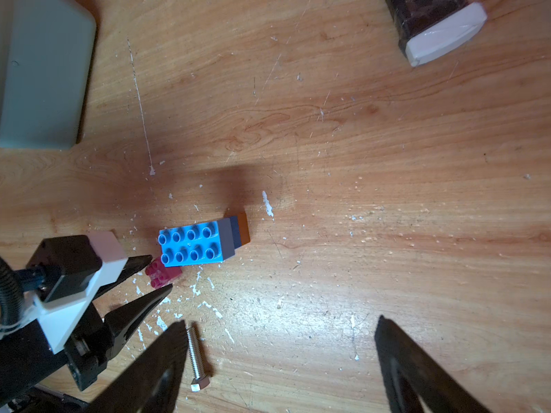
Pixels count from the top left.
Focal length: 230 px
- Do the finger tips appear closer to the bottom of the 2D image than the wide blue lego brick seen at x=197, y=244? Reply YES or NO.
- YES.
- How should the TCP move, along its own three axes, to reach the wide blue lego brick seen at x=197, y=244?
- Left by 7.2 centimeters, down by 3.0 centimeters, forward by 9.6 centimeters.
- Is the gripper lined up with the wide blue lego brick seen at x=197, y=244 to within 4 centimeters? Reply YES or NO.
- NO.
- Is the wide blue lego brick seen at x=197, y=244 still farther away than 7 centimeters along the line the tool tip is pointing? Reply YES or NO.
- YES.
